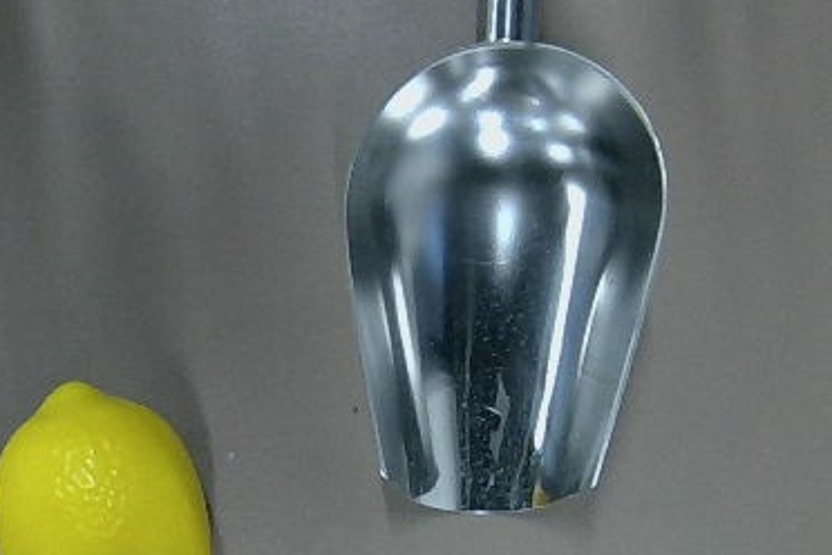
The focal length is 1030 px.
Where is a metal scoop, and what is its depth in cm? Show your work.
Position in the image: (506, 175)
Endpoints: (347, 203), (663, 203)
Span in the image = 663 - 347 = 316 px
True span ~ 9.6 cm
Distance = focal length * true span / span in the image = 1030 * 9.6 / 316 = 31.3 cm
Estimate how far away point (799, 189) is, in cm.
34.6
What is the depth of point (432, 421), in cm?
33.5
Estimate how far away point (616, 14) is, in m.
0.348
